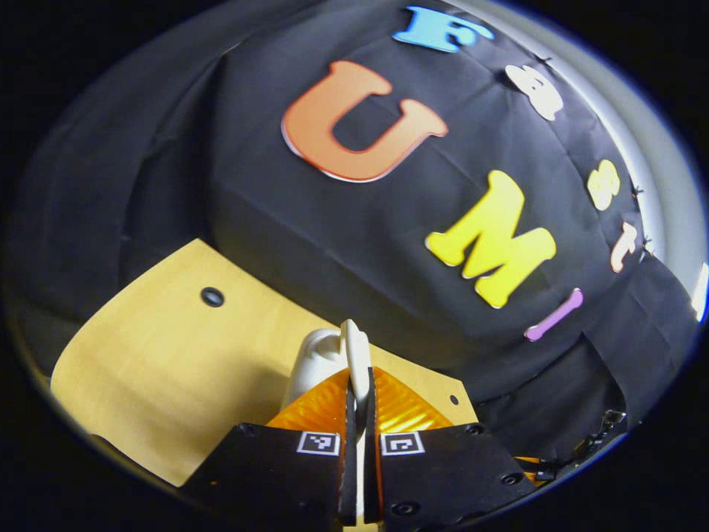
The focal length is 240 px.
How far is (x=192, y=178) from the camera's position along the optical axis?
1.278ft

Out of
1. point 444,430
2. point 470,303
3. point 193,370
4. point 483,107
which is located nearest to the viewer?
point 444,430

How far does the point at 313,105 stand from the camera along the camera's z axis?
341mm

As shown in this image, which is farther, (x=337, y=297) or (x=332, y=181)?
(x=337, y=297)

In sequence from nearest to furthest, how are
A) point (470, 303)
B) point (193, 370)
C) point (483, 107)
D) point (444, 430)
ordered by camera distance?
point (444, 430), point (193, 370), point (483, 107), point (470, 303)

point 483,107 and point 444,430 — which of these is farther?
point 483,107

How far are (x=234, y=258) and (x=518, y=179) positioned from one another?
685 mm

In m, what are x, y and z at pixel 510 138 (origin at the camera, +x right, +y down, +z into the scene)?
(0.340, -0.325, 0.359)

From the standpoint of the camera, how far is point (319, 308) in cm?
55.7

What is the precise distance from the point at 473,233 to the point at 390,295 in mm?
252

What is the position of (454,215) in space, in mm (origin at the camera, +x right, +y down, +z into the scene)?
(208, -121, 448)

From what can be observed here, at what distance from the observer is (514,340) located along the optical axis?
0.643m

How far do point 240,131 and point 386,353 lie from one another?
2.354 feet

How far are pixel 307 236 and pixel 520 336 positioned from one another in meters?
0.775

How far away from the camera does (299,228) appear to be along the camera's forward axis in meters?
0.460

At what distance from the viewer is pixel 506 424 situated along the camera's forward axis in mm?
645

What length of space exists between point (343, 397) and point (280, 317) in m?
0.417

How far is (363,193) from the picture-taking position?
43.0 cm

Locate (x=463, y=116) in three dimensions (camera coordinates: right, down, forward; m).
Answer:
(0.216, -0.350, 0.347)

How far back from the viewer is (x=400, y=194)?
43.0 centimetres

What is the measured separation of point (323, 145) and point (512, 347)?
0.906 metres

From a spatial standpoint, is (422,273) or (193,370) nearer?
(193,370)

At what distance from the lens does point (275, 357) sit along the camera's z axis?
38.4 centimetres
